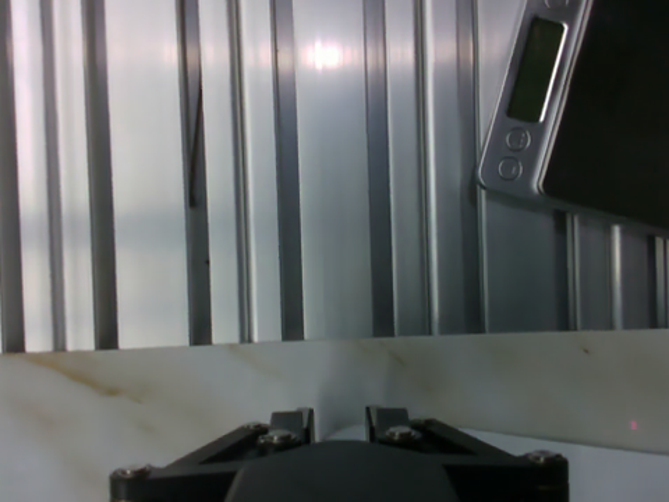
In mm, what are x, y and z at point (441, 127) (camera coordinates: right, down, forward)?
(47, -54, 273)

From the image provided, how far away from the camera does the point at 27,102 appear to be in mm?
274

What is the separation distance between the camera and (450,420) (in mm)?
274

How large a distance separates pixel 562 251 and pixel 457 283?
48mm

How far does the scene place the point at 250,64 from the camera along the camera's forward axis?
0.896ft

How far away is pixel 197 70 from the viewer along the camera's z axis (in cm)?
27.5

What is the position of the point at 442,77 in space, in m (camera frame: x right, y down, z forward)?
(0.047, -0.076, 0.273)

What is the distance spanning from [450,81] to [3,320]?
0.22 metres

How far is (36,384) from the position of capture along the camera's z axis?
27.5 cm

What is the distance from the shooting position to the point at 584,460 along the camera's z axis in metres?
0.27

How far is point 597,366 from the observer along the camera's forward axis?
0.27 meters

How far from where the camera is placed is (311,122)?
274 millimetres

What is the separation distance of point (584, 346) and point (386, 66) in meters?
0.15

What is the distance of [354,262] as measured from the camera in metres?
0.28

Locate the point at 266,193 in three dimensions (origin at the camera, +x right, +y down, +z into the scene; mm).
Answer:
(-29, -25, 274)

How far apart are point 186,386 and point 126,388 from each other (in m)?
0.03

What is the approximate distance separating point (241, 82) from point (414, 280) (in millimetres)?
114

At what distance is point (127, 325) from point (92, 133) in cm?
8.5
